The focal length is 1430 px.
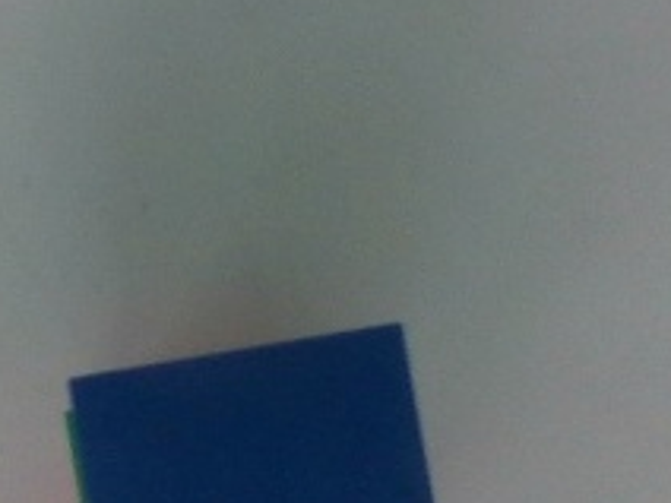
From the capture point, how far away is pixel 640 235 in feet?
1.16

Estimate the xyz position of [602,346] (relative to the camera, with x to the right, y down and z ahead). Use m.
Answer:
(0.064, 0.023, 0.350)

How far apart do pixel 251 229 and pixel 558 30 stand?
0.09 metres

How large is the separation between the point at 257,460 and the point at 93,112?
0.14 metres

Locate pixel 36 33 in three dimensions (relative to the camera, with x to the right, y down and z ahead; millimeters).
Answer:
(-72, -53, 342)

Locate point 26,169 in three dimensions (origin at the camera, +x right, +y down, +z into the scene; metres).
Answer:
(-0.074, -0.020, 0.338)

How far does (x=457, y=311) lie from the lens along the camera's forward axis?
346 mm

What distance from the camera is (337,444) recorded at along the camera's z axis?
23.6 centimetres

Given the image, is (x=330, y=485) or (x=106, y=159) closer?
(x=330, y=485)

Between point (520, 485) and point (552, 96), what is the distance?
95 millimetres

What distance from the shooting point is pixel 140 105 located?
1.127 feet

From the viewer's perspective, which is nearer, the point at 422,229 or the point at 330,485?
the point at 330,485

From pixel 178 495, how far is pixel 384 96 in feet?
0.48

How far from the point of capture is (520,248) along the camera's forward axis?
1.147ft

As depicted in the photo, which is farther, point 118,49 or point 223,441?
point 118,49

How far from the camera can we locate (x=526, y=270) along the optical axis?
349 mm

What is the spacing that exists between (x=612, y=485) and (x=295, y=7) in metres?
0.14

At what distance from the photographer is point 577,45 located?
0.36 m

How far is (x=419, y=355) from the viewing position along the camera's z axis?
34.4cm

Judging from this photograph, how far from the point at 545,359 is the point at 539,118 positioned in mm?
59

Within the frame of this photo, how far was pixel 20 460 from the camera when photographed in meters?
0.33
